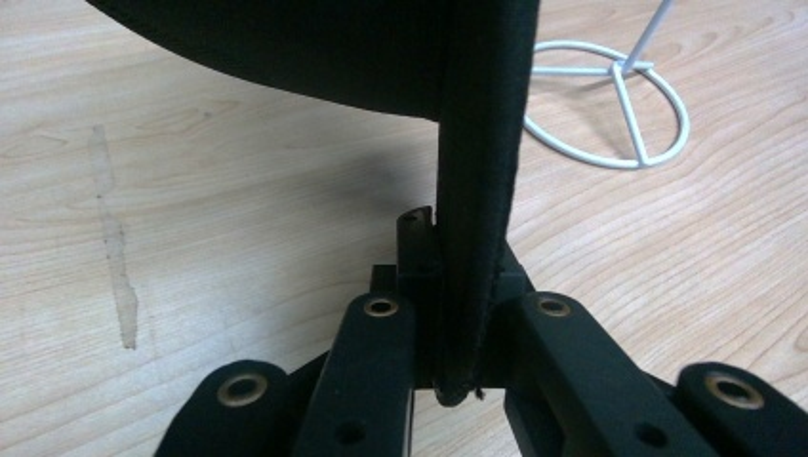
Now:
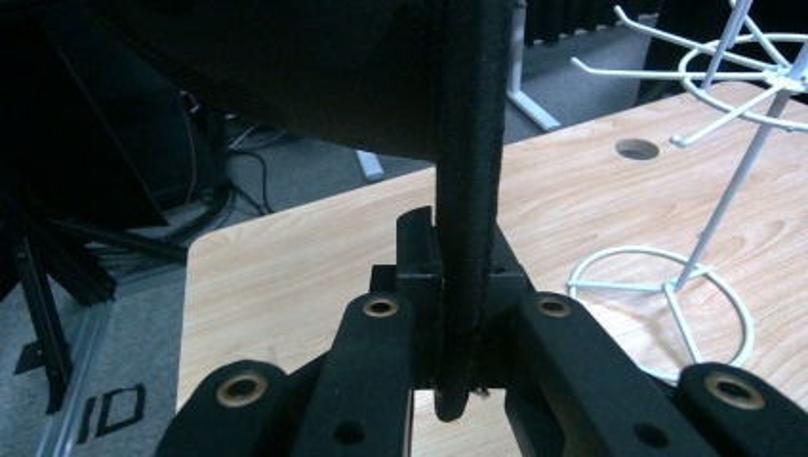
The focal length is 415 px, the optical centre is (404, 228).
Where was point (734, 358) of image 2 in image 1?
[670, 148]
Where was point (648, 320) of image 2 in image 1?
[587, 112]
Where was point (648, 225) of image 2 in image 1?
[588, 26]
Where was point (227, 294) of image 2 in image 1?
[19, 60]
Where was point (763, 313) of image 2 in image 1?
[696, 110]
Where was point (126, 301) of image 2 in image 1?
out of view
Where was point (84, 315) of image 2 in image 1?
out of view
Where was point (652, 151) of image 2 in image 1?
out of view
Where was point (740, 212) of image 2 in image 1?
[677, 22]
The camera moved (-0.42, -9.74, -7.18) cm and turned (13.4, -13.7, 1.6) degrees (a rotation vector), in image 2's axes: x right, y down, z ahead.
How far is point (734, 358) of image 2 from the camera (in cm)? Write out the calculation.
In image 1: (670, 148)
Lens distortion: small
Without the rotation = (670, 148) rotated by (-13.4, 13.7, -1.6) degrees = (829, 230)
Parallax in y = 230 − 358 = -128 px
Pixels from centre = 230 − 228 = 2 px
Depth = (focal length × move down − pixels from centre × move ahead) ÷ parallax = (415 × (-9.74) − 2 × (-7.18)) ÷ (-128) = (-4042.1 − (-14.36)) ÷ (-128) = -4027.74 ÷ (-128) = 31.5 cm
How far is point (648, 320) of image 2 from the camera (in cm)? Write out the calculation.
In image 1: (587, 112)
Lens distortion: small
Without the rotation = (587, 112) rotated by (-13.4, 13.7, -1.6) degrees = (709, 196)
Parallax in y = 196 − 320 = -124 px
Pixels from centre = 196 − 228 = -32 px
Depth = (focal length × move down − pixels from centre × move ahead) ÷ parallax = (415 × (-9.74) − (-32) × (-7.18)) ÷ (-124) = (-4042.1 − 229.76) ÷ (-124) = -4271.86 ÷ (-124) = 34.5 cm
